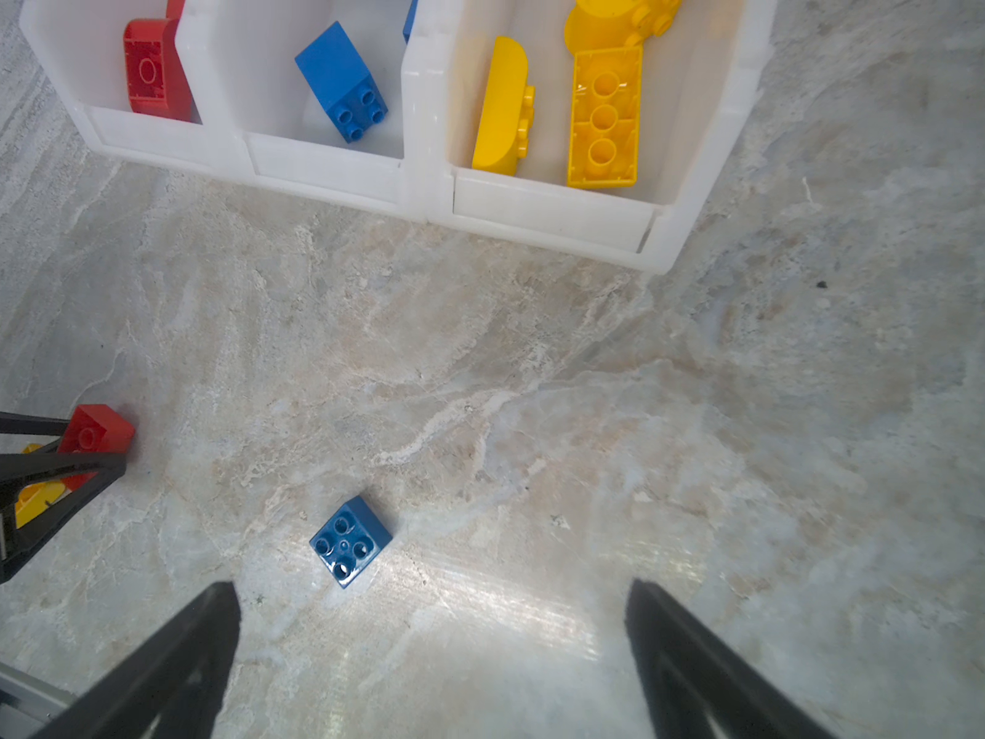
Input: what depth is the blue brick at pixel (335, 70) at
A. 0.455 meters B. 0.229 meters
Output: B. 0.229 meters
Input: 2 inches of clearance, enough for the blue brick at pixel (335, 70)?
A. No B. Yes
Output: B. Yes
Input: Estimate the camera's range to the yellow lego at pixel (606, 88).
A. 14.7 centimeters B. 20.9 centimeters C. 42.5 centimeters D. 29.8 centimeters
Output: B. 20.9 centimeters
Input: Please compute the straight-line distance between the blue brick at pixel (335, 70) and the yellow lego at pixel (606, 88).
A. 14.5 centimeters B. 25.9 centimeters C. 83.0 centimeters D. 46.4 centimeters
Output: A. 14.5 centimeters
